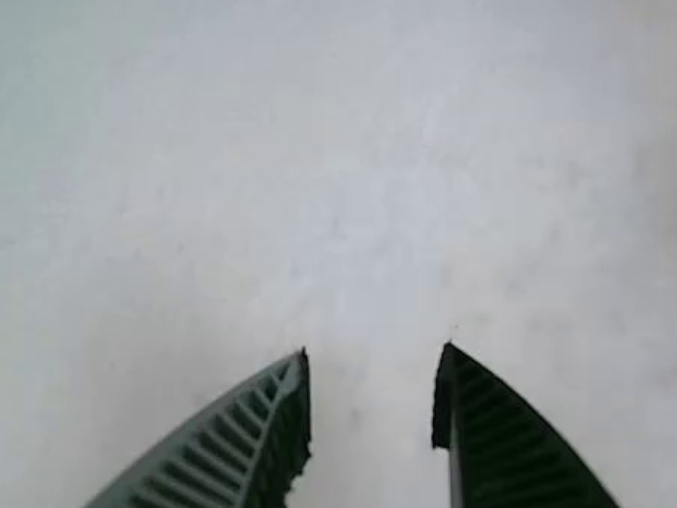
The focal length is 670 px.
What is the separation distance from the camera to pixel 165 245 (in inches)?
10.41

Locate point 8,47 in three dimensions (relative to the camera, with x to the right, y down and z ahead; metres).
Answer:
(-0.177, -0.111, 0.366)

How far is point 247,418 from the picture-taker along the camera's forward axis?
10.9 centimetres

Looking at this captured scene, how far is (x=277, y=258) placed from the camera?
0.813ft

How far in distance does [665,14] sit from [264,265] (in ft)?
0.61

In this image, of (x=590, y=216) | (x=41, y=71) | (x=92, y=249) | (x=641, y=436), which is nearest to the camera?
(x=641, y=436)

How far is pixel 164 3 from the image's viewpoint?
13.89 inches

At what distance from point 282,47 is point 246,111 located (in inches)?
1.59

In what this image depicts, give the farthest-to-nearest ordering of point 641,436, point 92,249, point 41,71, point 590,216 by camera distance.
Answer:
point 41,71, point 92,249, point 590,216, point 641,436

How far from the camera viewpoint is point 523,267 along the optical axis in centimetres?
22.2

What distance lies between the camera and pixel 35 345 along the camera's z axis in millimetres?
254

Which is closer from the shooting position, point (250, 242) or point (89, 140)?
point (250, 242)

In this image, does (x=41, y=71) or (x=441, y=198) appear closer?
(x=441, y=198)

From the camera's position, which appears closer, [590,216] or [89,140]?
[590,216]

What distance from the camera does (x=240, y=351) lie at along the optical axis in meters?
0.23

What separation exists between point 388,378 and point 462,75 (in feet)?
0.43

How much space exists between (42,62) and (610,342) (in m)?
0.30

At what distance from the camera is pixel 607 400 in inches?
7.60

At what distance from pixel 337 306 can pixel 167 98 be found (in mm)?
144

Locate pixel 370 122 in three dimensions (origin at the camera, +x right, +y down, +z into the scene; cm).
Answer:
(1.3, -5.3, 27.3)

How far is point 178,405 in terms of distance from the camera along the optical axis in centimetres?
22.6

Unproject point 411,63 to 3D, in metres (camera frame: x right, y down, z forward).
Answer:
(0.031, -0.081, 0.285)

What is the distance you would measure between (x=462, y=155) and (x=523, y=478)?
0.18 meters
